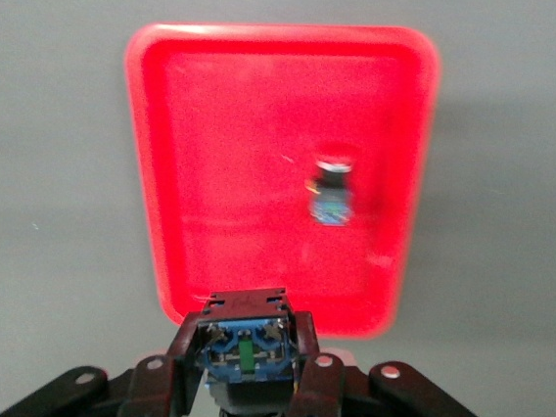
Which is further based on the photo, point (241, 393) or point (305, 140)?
point (305, 140)

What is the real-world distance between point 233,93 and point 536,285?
40.0cm

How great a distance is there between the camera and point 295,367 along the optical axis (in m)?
0.14

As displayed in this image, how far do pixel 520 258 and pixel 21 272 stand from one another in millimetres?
586

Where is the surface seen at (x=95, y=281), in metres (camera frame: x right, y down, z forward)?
(-0.223, 0.089, 0.459)

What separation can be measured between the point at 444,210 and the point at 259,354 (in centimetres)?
32.3

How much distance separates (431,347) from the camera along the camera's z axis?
484 millimetres

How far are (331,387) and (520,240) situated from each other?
39.6 centimetres

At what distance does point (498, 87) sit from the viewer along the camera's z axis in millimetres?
343

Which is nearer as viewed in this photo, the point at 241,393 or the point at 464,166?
the point at 241,393

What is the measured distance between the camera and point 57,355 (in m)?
0.52

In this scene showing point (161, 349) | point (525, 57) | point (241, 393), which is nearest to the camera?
point (241, 393)

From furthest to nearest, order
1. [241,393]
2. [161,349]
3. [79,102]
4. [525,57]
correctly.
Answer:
[161,349]
[79,102]
[525,57]
[241,393]

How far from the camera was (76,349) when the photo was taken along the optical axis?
1.683 feet

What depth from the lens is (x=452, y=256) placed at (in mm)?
424

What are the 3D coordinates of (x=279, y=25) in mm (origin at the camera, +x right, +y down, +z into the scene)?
(1, -156, 321)

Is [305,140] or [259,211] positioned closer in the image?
[305,140]

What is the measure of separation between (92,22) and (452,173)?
0.37 metres

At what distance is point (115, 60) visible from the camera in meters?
0.35

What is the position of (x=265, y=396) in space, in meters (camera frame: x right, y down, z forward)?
(-0.005, 0.071, 0.142)

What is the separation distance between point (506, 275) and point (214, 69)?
387 mm

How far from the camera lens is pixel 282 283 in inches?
17.66

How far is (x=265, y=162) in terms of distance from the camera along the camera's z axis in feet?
1.26
